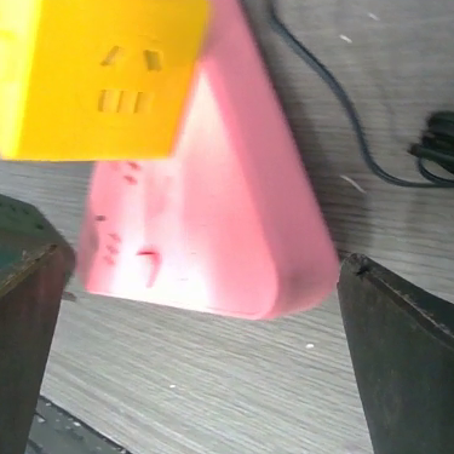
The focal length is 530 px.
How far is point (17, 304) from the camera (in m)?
0.117
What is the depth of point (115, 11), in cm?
14.7
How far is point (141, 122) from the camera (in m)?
0.171
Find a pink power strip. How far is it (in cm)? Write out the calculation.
Location: (206, 234)
Edges: (199, 311), (248, 23)
Apparent size = √((248 − 199)² + (311 − 23)²) = 292 px
Physical size ≈ 10.6 cm
Depth = focal length × physical size / apparent size = 530 × 10.6 / 292 = 19.2 cm
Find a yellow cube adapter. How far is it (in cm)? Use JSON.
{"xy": [85, 30], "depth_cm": 14.5}
